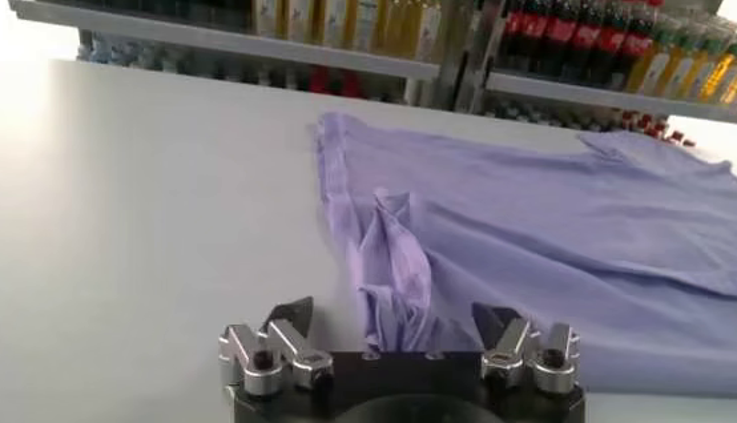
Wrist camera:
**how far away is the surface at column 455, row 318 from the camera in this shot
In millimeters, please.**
Roughly 260 millimeters

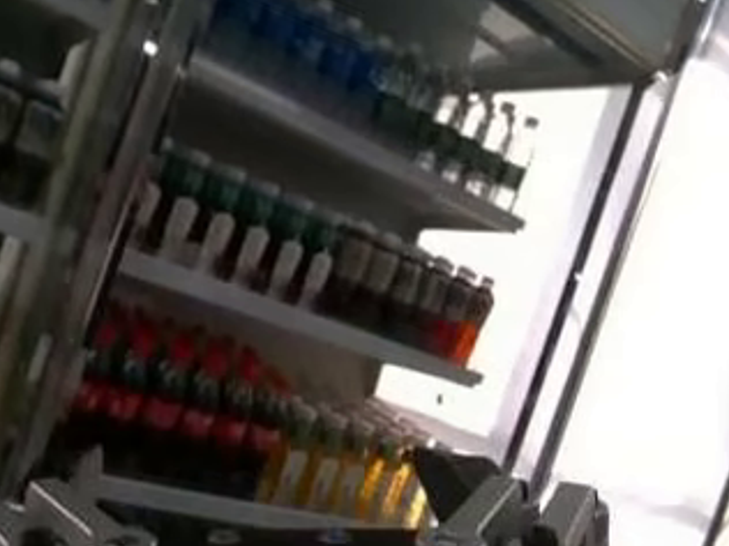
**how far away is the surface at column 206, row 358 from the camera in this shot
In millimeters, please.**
Roughly 1277 millimeters

